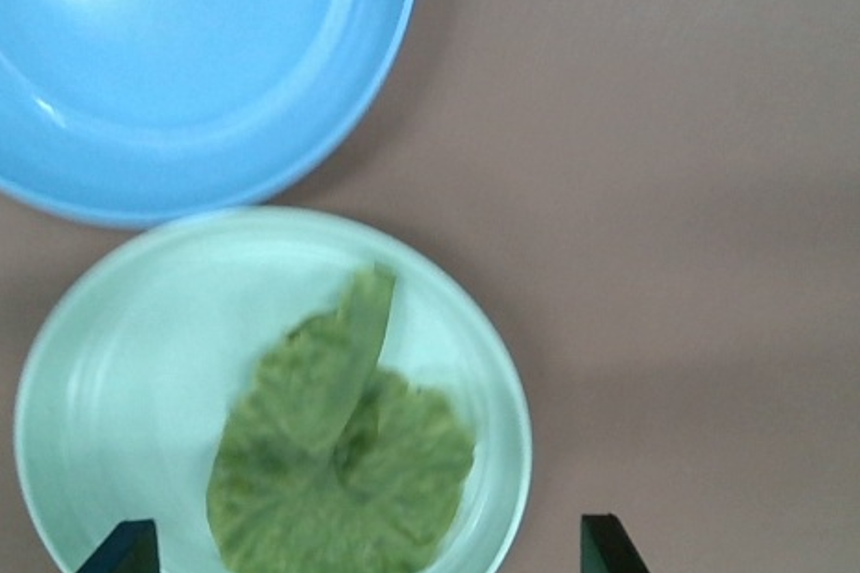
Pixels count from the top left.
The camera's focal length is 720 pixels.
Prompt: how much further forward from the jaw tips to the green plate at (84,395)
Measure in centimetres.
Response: The green plate at (84,395) is 12.9 cm ahead.

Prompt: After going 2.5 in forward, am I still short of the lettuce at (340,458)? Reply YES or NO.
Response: YES

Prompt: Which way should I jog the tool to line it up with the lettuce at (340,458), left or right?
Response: Looks like left.

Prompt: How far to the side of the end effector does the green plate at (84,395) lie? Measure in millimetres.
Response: 125 mm left or so.

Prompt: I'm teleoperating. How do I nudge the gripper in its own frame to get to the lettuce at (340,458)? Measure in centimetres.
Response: It's 2.0 cm left, 3.3 cm down and 12.5 cm forward.

